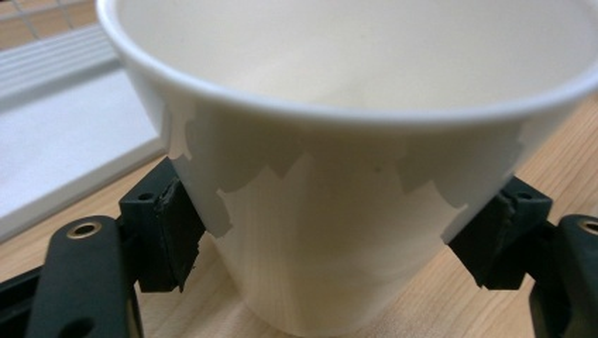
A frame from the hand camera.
Operator: How far from the camera would you say the point at (31, 190) is? Tell me briefly.
Robot: Roughly 13.8 centimeters.
Operator: Please tell me the depth of the point at (55, 47) as seen from the camera. Tell me briefly.
Robot: I'd estimate 21.7 centimeters.
Operator: In this image, which is closer: the point at (492, 324) or the point at (119, 147)? Tell me briefly.
Robot: The point at (492, 324) is in front.
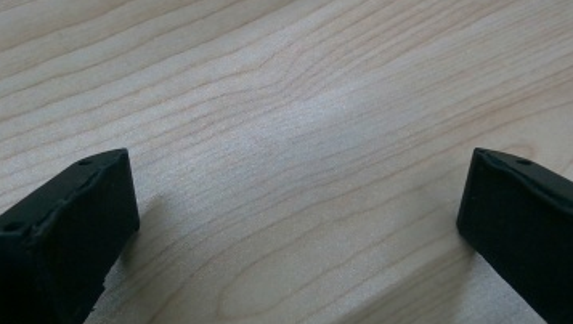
Operator: How far from the camera would you say the point at (254, 121) is? Tell me briefly.
Robot: Roughly 11.1 centimeters.
Operator: Please tell me the depth of the point at (228, 310) as seen from the camera. Tell me briefly.
Robot: I'd estimate 8.9 centimeters.
Operator: In this image, which is closer: the point at (53, 12) or the point at (235, 239)? Tell me briefly.
Robot: The point at (235, 239) is in front.
